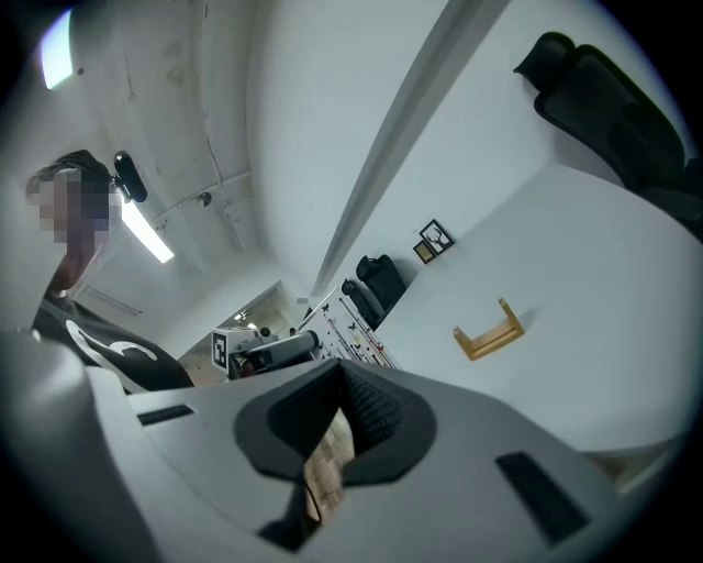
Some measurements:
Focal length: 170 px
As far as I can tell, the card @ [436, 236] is 0.94 metres from the camera.
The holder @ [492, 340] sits 0.19 metres from the camera.
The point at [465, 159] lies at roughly 0.60 metres from the camera.
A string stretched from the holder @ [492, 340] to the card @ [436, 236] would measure 0.89 metres.
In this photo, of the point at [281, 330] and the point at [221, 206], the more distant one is the point at [281, 330].
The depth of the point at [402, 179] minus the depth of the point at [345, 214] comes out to -0.36 metres.
